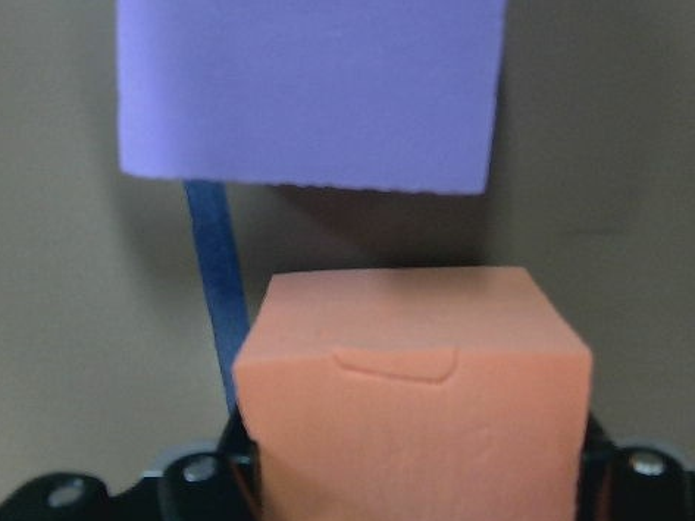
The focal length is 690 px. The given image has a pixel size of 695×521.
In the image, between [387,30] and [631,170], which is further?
[631,170]

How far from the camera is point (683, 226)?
0.569ft

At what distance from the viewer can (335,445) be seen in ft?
0.369

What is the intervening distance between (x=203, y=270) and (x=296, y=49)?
0.086 metres

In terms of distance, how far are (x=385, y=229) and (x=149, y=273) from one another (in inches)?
2.43

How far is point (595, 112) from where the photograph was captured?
0.166 metres

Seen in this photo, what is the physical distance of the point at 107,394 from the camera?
7.37 inches

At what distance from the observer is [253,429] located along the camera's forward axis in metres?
0.114

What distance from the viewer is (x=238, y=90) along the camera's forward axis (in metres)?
0.105

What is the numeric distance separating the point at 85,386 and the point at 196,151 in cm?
10.6

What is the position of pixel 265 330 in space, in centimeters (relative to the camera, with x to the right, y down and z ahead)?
(-1.4, 1.2, 12.0)

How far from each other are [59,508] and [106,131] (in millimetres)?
98

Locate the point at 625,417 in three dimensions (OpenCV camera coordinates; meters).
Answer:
(0.076, 0.043, 0.188)

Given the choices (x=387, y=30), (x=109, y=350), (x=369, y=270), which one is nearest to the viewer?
(x=387, y=30)

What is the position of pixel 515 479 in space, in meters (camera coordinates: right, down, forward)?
(0.027, 0.035, 0.112)

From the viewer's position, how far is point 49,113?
16.8cm

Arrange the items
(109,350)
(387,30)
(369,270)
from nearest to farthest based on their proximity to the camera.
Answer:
1. (387,30)
2. (369,270)
3. (109,350)

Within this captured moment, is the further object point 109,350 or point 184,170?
point 109,350

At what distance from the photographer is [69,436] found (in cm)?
19.1

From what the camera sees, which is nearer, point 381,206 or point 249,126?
point 249,126

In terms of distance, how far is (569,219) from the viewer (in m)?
0.173

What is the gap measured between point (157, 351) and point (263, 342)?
0.077 m

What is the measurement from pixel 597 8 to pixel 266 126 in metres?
0.098
